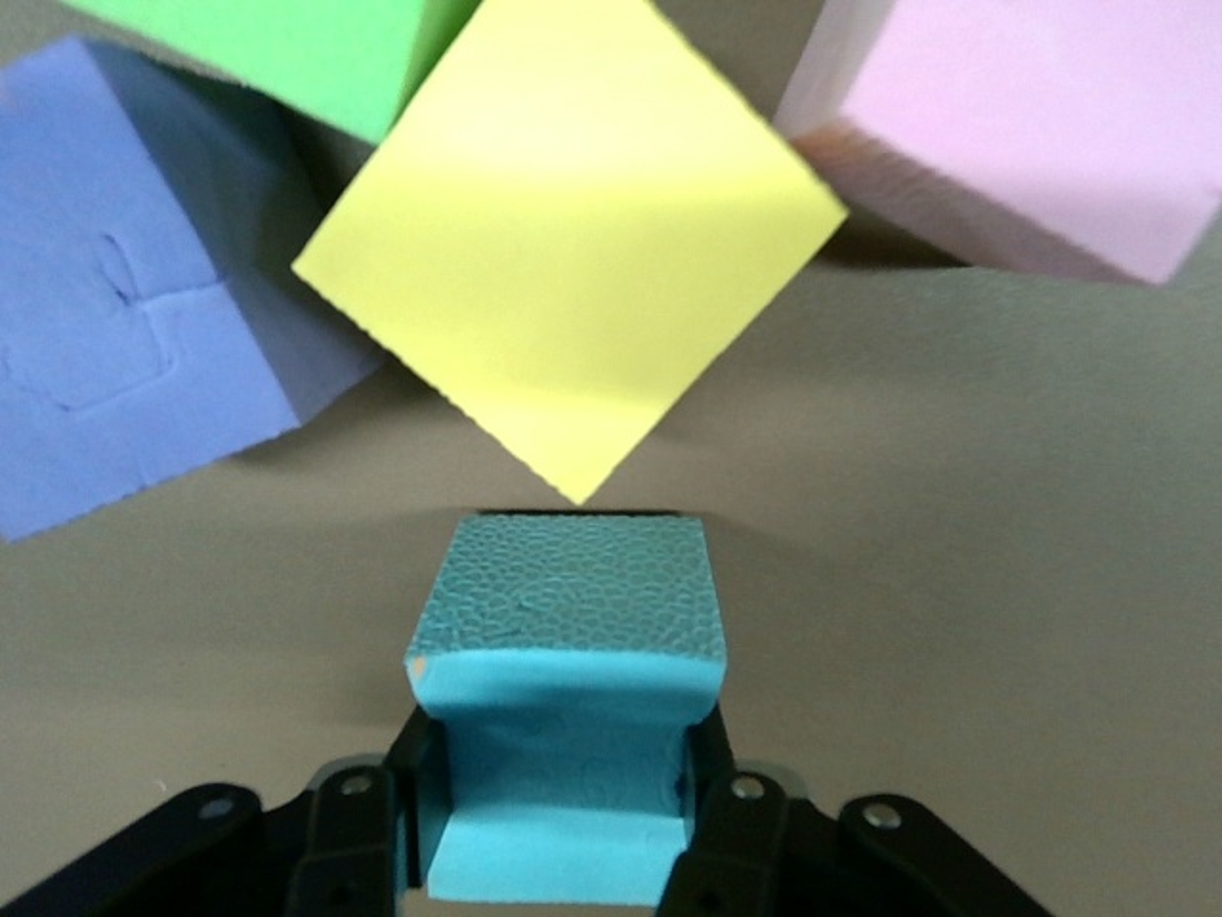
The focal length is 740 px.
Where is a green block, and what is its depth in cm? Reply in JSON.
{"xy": [287, 48], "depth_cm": 10.5}
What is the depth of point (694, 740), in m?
0.135
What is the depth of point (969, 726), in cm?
21.8
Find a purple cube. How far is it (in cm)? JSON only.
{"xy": [117, 365], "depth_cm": 11.8}
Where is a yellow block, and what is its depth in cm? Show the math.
Location: (568, 232)
Edge pixels: (434, 387), (705, 61)
Size in the image = √((705 - 434)² + (387 - 61)²) = 424 px
Real size ≈ 6.4 cm
Distance from the camera = focal length × real size / size in the image = 740 × 6.4 / 424 = 11.2 cm
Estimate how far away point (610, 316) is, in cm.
11.7
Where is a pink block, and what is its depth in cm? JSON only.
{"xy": [1041, 125], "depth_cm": 10.8}
